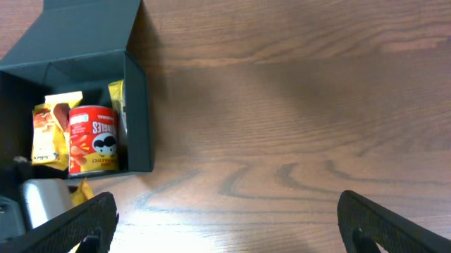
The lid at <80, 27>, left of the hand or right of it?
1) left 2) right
1) left
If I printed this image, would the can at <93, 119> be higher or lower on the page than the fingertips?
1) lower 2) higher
2) higher
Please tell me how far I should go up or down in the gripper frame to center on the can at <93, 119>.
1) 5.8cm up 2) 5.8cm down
2) 5.8cm down
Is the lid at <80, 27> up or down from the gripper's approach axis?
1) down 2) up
2) up
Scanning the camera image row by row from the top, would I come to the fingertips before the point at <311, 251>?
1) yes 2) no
1) yes
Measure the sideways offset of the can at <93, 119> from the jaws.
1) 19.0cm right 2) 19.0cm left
2) 19.0cm left
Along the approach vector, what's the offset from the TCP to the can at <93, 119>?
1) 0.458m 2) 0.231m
2) 0.231m
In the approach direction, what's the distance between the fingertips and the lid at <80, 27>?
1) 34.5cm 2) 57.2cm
1) 34.5cm
